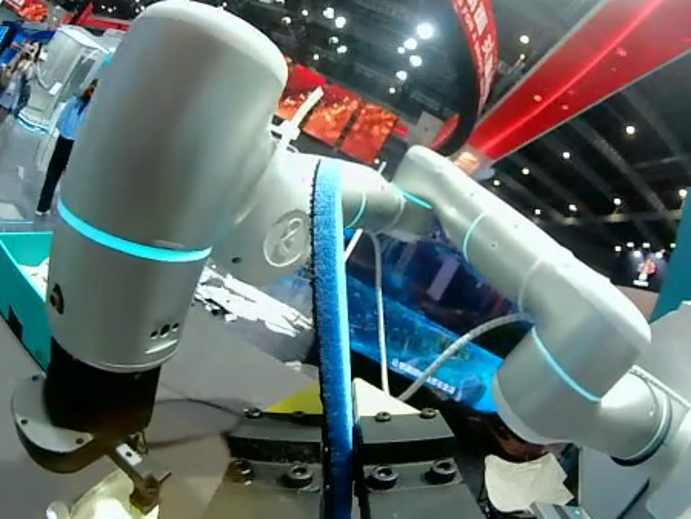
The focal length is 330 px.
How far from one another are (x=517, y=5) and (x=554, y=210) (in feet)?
16.97

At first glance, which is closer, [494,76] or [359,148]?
[494,76]

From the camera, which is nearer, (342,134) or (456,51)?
(456,51)

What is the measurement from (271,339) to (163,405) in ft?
8.43

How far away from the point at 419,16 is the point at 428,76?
1462mm

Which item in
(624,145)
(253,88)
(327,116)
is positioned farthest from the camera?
(327,116)

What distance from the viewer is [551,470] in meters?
1.30

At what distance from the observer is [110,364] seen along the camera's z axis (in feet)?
0.42

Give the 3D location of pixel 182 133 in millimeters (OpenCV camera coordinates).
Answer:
(-64, -49, 109)

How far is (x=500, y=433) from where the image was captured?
282.5cm

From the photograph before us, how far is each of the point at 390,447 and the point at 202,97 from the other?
13.3 centimetres

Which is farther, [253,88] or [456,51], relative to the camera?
[456,51]

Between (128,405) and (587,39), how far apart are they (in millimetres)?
4776

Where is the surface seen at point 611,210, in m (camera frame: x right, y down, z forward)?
(5.911, -1.120, 5.413)

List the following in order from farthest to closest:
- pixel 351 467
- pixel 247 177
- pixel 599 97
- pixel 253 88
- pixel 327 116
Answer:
pixel 327 116
pixel 599 97
pixel 247 177
pixel 253 88
pixel 351 467

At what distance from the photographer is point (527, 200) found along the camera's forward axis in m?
6.92

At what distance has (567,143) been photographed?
15.984 feet

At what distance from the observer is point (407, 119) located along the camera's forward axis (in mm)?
6486

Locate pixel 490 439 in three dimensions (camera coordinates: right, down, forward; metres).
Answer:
(1.461, 1.839, 2.720)

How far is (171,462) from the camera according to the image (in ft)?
1.31

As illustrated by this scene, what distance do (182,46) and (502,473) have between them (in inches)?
84.57

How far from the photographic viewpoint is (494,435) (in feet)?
9.04

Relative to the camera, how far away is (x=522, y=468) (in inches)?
57.09
